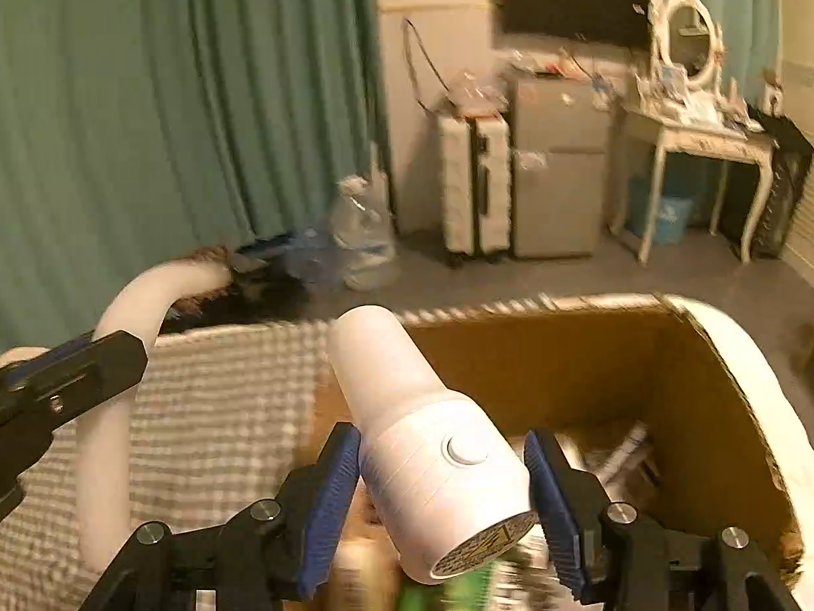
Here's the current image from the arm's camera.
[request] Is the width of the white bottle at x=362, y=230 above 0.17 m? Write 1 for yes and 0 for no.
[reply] 1
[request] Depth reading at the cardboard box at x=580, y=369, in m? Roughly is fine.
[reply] 0.30 m
